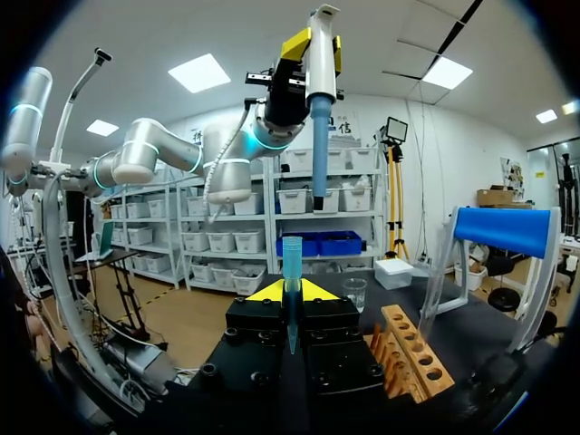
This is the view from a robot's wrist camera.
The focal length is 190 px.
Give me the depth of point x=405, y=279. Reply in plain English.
Point x=405, y=279 is at a depth of 52.7 cm.
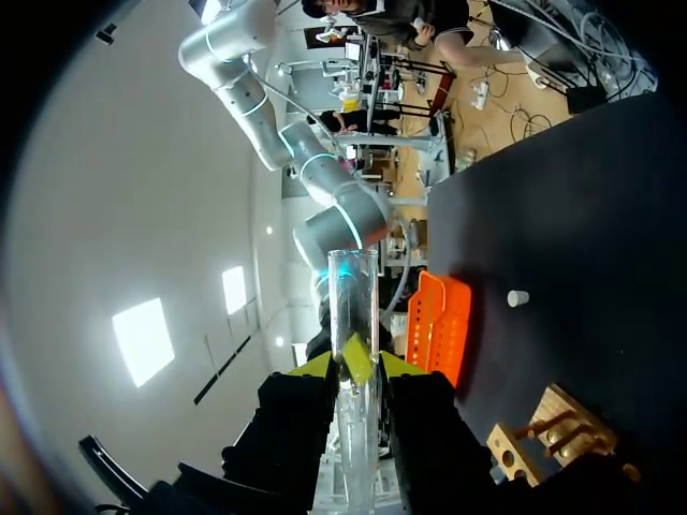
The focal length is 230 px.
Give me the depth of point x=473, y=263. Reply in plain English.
Point x=473, y=263 is at a depth of 39.4 cm.
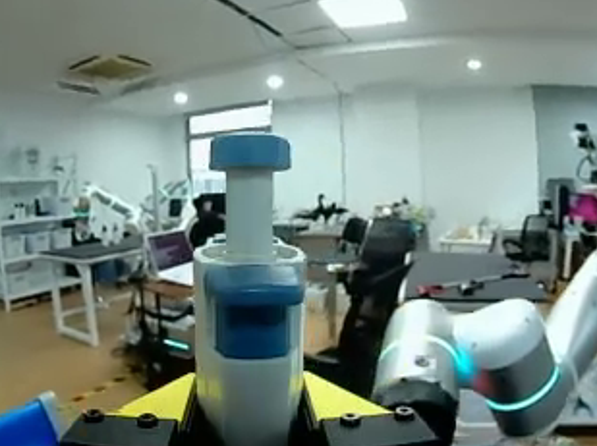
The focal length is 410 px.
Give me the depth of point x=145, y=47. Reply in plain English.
Point x=145, y=47 is at a depth of 339.5 cm.
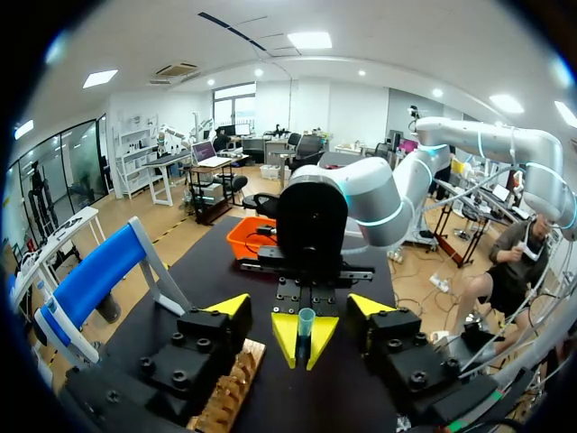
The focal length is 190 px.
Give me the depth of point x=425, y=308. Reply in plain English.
Point x=425, y=308 is at a depth of 123.0 cm.
